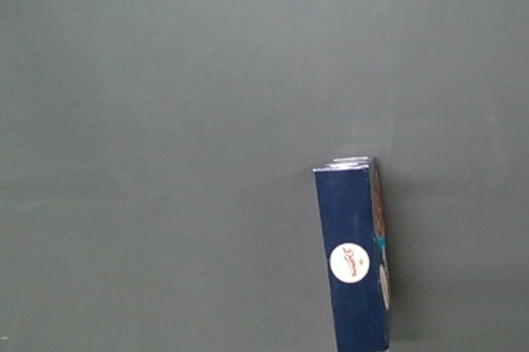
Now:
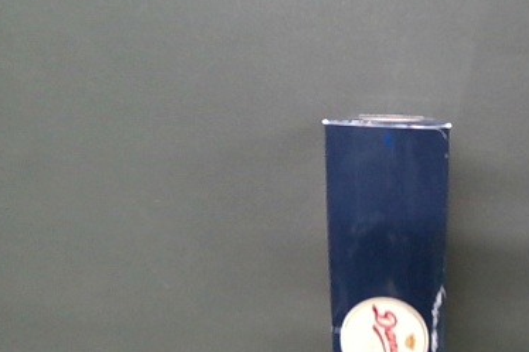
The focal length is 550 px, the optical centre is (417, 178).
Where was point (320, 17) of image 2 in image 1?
[308, 108]
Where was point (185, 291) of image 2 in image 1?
[248, 267]
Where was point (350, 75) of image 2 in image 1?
[328, 137]
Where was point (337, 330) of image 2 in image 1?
[327, 262]
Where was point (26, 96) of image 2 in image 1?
[153, 167]
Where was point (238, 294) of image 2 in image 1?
[278, 266]
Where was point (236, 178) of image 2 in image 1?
[271, 200]
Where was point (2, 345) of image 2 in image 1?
[148, 308]
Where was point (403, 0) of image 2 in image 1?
[353, 94]
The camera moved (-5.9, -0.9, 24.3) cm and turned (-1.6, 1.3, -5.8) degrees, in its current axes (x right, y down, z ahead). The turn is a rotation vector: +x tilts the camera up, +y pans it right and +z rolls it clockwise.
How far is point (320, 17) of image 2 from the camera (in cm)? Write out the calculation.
In image 1: (308, 108)
Lens distortion: small
Corrected for the turn = (308, 108) rotated by (1.6, -1.3, 5.8) degrees = (303, 81)
Shift in y = 81 - 17 = 64 px
Pixels from centre = 81 - 178 = -97 px
Depth = (focal length · move down - pixels from centre · move ahead) / shift = (550 · (-0.9) - (-97) · 24.3) / 64 = (-495 - (-2357.1)) / 64 = 1862.1 / 64 = 29.1 cm
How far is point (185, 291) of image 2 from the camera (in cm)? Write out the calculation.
In image 1: (248, 267)
Lens distortion: small
Corrected for the turn = (248, 267) rotated by (1.6, -1.3, 5.8) degrees = (228, 234)
Shift in y = 234 - 291 = -57 px
Pixels from centre = 234 - 178 = 56 px
Depth = (focal length · move down - pixels from centre · move ahead) / shift = (550 · (-0.9) - 56 · 24.3) / (-57) = (-495 - 1360.8) / (-57) = -1855.8 / (-57) = 32.6 cm
